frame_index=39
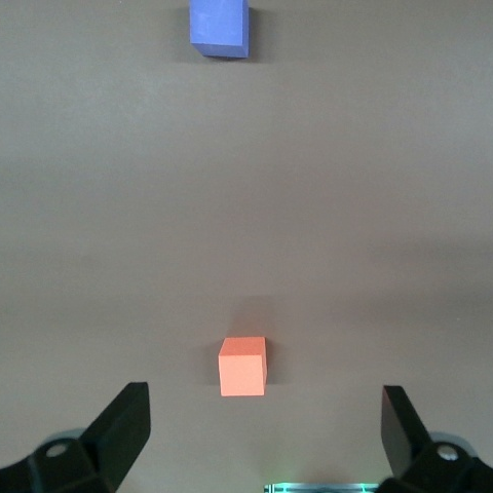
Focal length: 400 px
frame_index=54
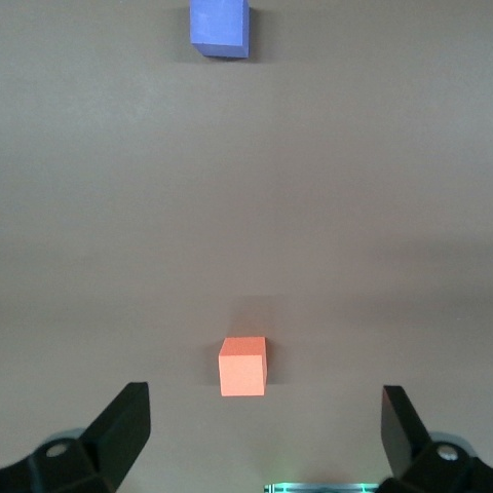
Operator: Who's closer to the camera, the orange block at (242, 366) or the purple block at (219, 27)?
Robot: The purple block
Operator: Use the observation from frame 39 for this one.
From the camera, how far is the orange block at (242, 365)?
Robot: Approximately 21.6 inches
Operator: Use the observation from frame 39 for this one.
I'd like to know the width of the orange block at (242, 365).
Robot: Approximately 2.6 inches
